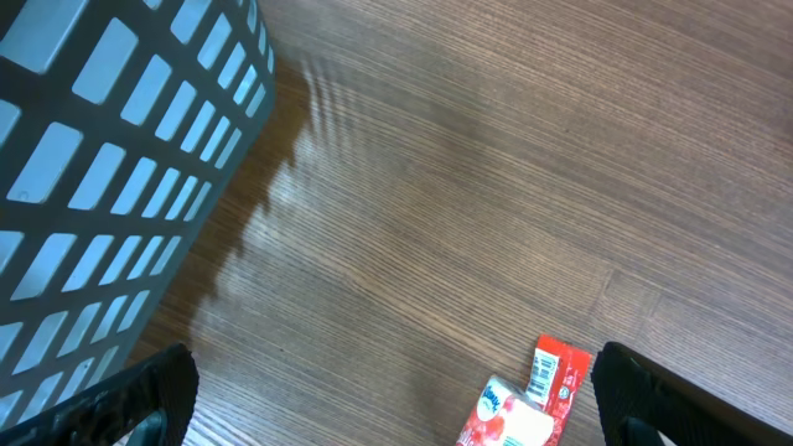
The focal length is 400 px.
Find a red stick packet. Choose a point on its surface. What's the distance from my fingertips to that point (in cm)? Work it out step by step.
Where the fingertips would meet: at (393, 366), depth ~ 9.5 cm
Red stick packet: at (560, 367), depth ~ 27.0 cm
Ahead = object depth - fingertip depth = 27.0 - 9.5 = 17.5 cm
Right of the fingertips ~ 11.1 cm
Down from the fingertips ~ 6.3 cm
Distance = sqrt(ahead**2 + right**2 + down**2) = sqrt(17.5**2 + 11.1**2 + 6.3**2) = 21.7 cm
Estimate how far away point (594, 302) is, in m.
0.280
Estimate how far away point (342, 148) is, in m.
0.293
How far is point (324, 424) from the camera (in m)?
0.274
